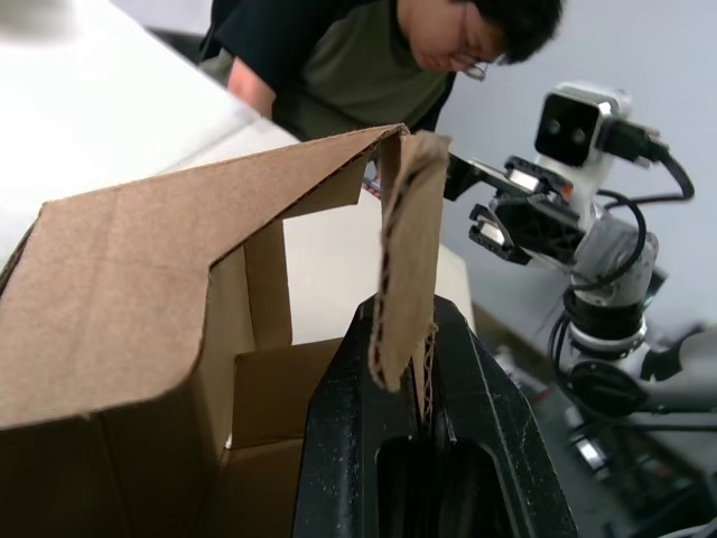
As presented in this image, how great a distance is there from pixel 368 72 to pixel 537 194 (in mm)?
691

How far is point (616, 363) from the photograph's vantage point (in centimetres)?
37.6

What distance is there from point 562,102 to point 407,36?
66.0cm

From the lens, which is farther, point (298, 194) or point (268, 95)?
point (268, 95)

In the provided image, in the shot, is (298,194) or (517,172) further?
(517,172)

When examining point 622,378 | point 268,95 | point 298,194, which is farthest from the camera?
point 268,95

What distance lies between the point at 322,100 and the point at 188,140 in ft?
1.466

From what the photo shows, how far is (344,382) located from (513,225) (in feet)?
0.765

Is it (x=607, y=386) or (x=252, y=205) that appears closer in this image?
(x=252, y=205)

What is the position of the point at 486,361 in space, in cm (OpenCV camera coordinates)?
(2.0, 1.5, 6.9)

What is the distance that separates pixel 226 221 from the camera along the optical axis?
6.1cm

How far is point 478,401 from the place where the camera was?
2.46 inches

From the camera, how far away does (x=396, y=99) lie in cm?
90.3

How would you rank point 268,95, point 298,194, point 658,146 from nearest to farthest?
point 298,194 < point 658,146 < point 268,95

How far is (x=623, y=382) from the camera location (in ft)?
1.232

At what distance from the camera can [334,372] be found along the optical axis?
0.222 feet

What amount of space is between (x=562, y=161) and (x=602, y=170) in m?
0.024

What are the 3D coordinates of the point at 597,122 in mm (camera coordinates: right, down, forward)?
(137, -82, 252)

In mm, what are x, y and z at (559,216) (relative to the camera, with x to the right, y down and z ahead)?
(119, -29, 261)

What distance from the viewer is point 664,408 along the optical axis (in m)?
0.362

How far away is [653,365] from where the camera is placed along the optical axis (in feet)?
1.209

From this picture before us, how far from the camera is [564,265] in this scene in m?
0.277

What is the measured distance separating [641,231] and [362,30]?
2.255 ft
